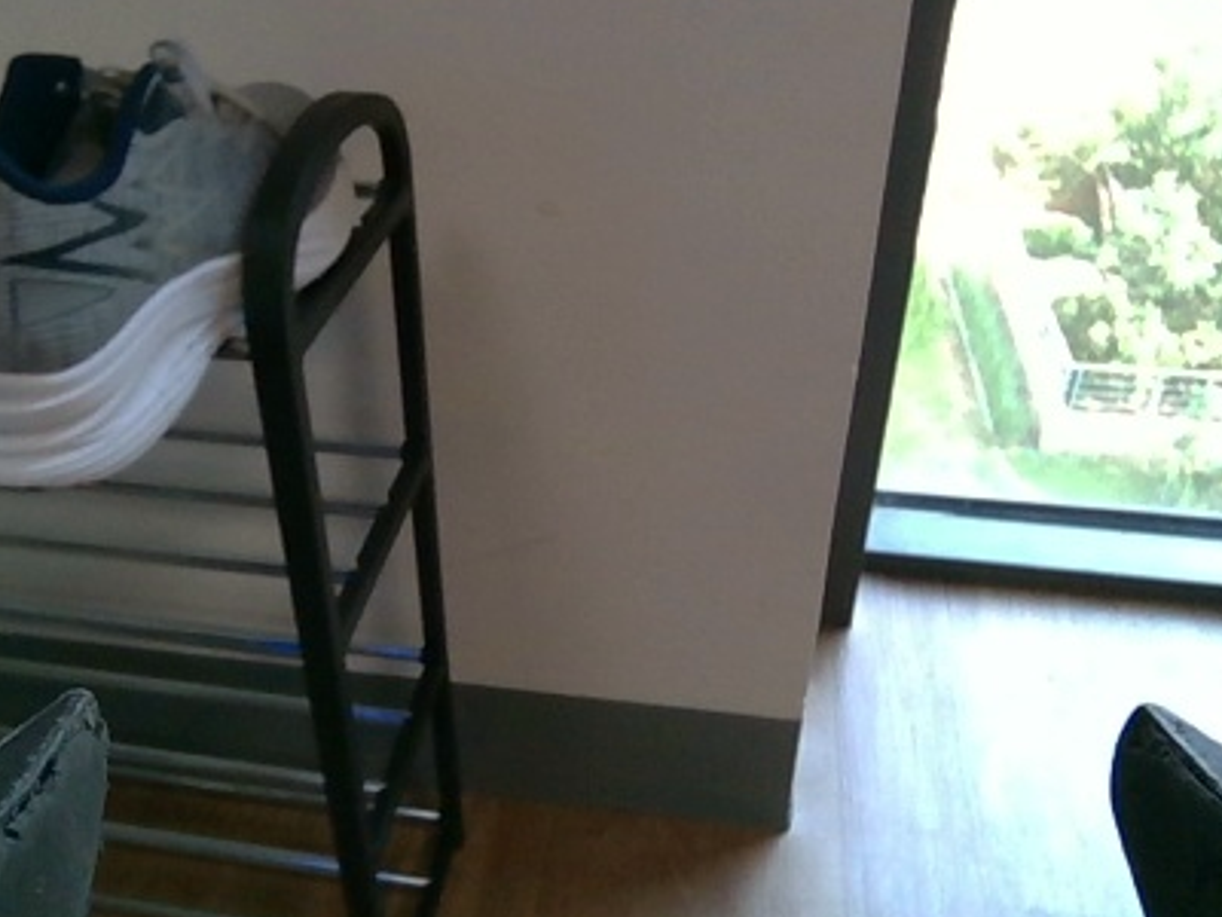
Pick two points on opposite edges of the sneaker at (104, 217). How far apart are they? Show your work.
Physical span ≈ 15.4 cm
Edges: (75, 58), (148, 449)
Span in the image = √((148 − 75)² + (449 − 58)²) = 398 px
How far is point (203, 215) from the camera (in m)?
0.435
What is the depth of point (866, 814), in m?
0.929
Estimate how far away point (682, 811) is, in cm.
92.5
